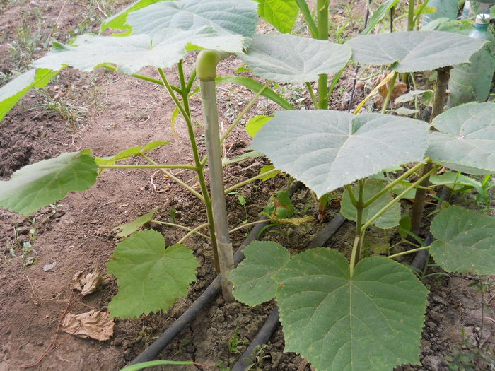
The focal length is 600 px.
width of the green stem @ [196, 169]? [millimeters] 12mm
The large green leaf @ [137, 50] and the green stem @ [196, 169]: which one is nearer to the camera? I'd say the large green leaf.
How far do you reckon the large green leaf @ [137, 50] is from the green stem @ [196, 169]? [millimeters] 250mm or so.
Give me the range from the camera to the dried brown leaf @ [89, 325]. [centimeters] Looks like 106cm.
